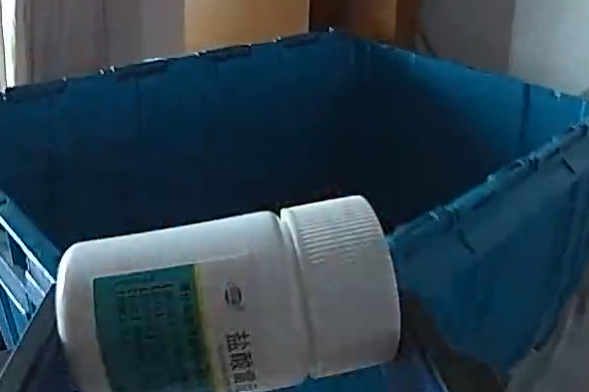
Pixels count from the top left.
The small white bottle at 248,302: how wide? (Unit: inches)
around 1.2 inches
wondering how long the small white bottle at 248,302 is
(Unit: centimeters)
around 5.6 centimeters
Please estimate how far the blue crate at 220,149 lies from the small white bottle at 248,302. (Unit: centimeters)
around 61.8 centimeters
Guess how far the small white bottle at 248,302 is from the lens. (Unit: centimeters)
around 9.6 centimeters
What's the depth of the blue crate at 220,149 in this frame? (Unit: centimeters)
around 71.3 centimeters
